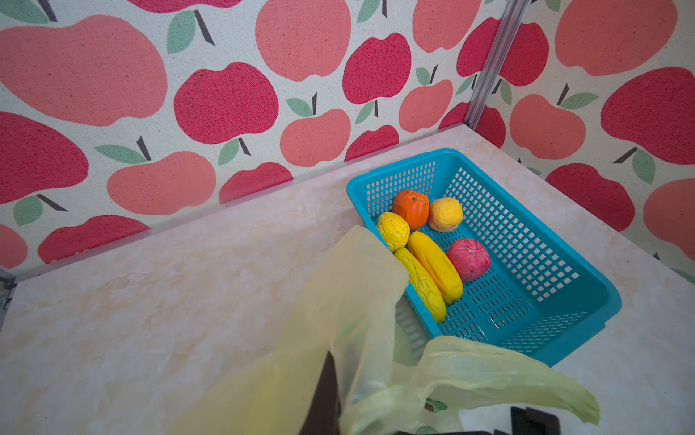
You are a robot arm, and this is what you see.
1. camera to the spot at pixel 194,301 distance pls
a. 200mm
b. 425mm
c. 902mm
b
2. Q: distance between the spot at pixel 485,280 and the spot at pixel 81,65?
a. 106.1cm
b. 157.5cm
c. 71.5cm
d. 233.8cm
c
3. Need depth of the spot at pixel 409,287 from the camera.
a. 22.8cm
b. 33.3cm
b
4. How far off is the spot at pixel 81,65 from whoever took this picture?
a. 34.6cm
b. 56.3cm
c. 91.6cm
a
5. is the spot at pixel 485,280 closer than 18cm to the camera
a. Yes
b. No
b
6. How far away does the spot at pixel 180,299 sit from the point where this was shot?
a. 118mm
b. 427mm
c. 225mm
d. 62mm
b
